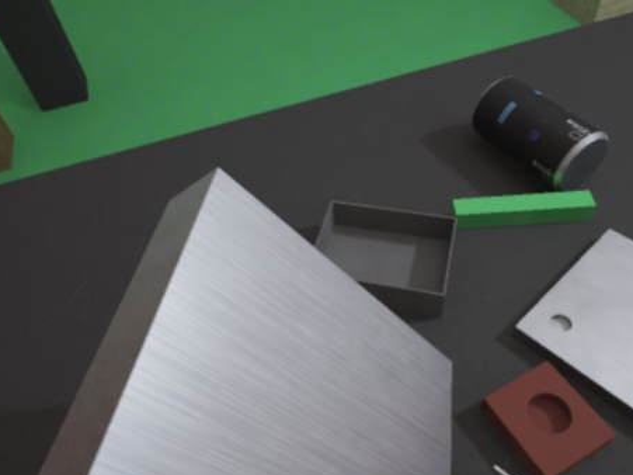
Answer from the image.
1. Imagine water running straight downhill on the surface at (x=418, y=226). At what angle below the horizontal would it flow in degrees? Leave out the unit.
90
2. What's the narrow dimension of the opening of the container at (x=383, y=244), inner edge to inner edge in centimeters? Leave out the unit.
8.3
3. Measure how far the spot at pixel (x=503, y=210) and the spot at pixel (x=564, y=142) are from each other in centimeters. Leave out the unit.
8.1
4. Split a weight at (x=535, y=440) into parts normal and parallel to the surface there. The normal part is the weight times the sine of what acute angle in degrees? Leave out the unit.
90
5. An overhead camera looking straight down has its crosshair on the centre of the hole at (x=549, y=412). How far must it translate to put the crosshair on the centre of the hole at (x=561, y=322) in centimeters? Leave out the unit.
8.0
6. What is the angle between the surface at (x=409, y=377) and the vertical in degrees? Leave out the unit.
37
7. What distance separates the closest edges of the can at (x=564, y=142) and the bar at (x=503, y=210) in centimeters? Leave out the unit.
0.7
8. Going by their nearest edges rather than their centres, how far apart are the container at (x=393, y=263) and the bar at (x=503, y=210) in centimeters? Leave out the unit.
1.6
